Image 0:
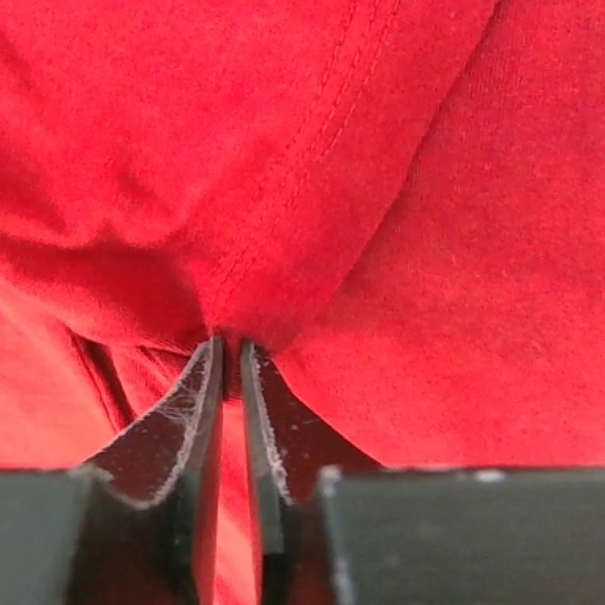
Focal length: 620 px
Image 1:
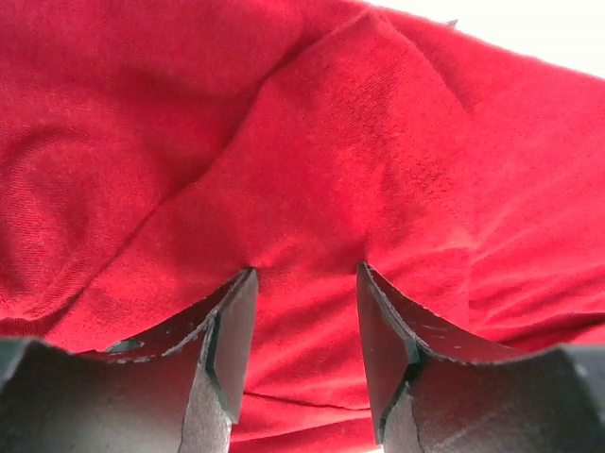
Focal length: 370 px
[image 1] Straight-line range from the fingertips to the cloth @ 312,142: 2.2 inches.
